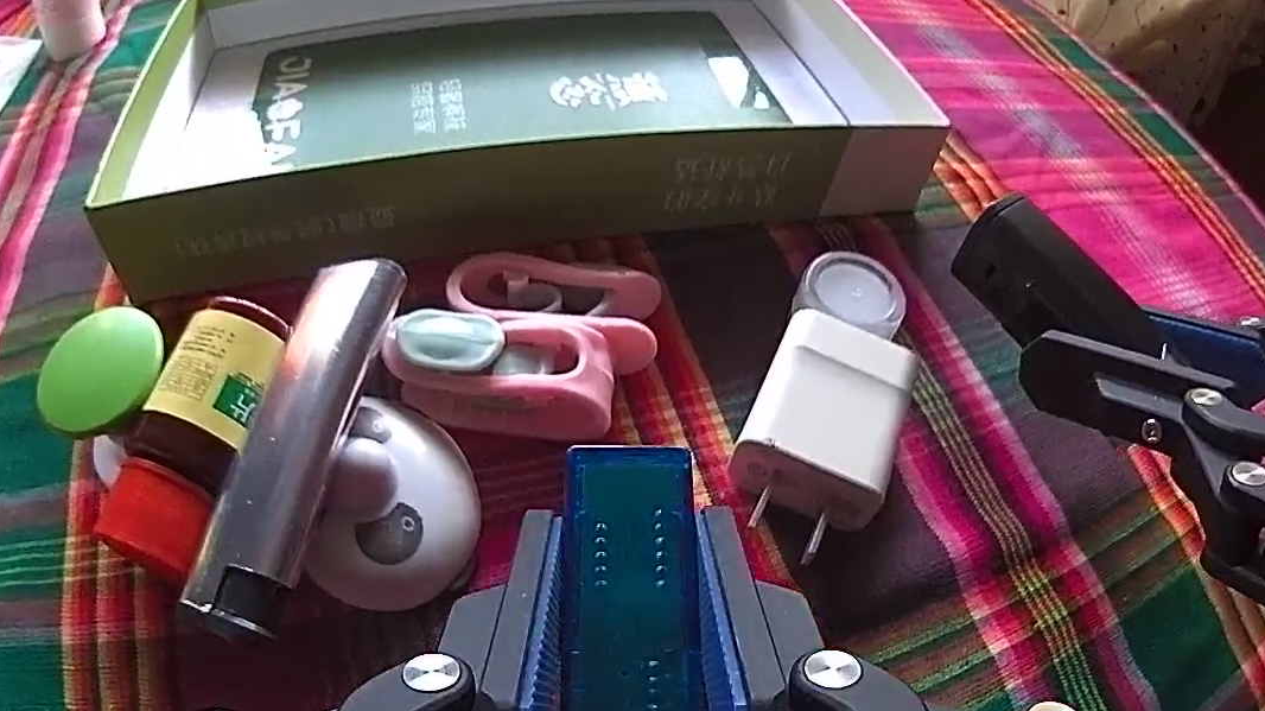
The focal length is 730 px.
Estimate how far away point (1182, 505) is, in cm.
16.0
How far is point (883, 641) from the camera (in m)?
0.137
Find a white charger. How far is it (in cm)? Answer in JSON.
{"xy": [817, 437], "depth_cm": 14.4}
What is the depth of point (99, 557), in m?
0.129
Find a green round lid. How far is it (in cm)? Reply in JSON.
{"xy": [99, 373], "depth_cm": 12.4}
